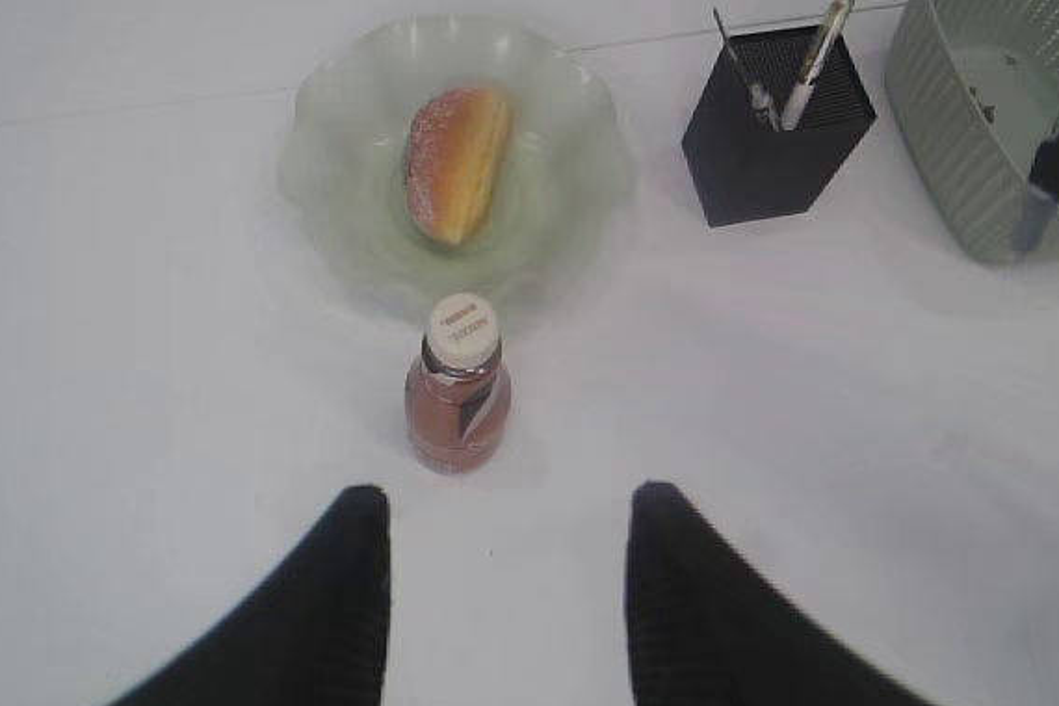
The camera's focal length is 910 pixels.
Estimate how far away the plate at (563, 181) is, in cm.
56.8
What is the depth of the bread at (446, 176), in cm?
59.9
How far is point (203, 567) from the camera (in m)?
0.510
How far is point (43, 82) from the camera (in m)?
0.637
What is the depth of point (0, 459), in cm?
52.9
